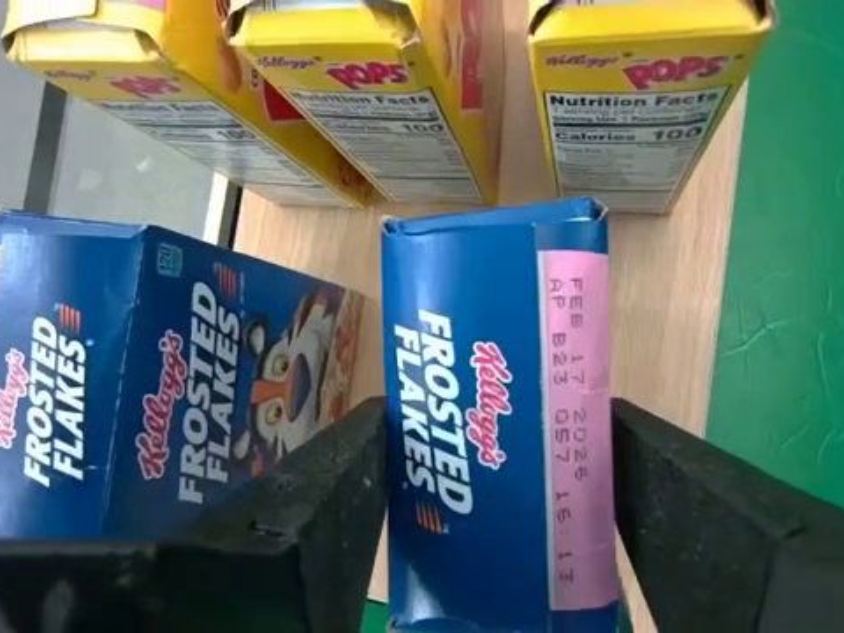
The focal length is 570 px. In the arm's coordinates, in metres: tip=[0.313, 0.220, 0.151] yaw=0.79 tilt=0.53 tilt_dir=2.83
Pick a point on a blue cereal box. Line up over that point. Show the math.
Blue cereal box: pixel (493, 273)
Where the gripper would land: (497, 421)
Offset right in the image ~ 0.004 m
Offset up in the image ~ 0.023 m
Image right, in the arm's axes = (cos(yaw), sin(yaw)) = (cos(0.79), sin(0.79)) = (0.704, 0.710)
Image up, in the arm's axes = (-sin(yaw), cos(yaw)) = (-0.710, 0.704)
Move = offset right * image right + offset up * image up = 0.004 * (0.704, 0.710) + 0.023 * (-0.710, 0.704) = (-0.014, 0.019) m
Target = tip + move = (0.313, 0.220) + (-0.014, 0.019) = (0.299, 0.239) m
Length of the move = sqrt((-0.014)**2 + 0.019**2) = 0.024 m
Lined up already (within 0.02 m)? 0.024 >= 0.02, so no
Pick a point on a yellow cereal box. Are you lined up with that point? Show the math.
Yellow cereal box: pixel (378, 64)
Where the gripper would land: (497, 421)
Offset right in the image ~ -0.021 m
Offset up in the image ~ 0.071 m
Image right, in the arm's axes = (cos(yaw), sin(yaw)) = (cos(0.79), sin(0.79)) = (0.704, 0.710)
Image up, in the arm's axes = (-sin(yaw), cos(yaw)) = (-0.710, 0.704)
Move = offset right * image right + offset up * image up = -0.021 * (0.704, 0.710) + 0.071 * (-0.710, 0.704) = (-0.065, 0.035) m
Target = tip + move = (0.313, 0.220) + (-0.065, 0.035) = (0.248, 0.255) m
Length of the move = sqrt((-0.065)**2 + 0.035**2) = 0.074 m
Lined up (within 0.02 m)? 0.074 >= 0.02, so no
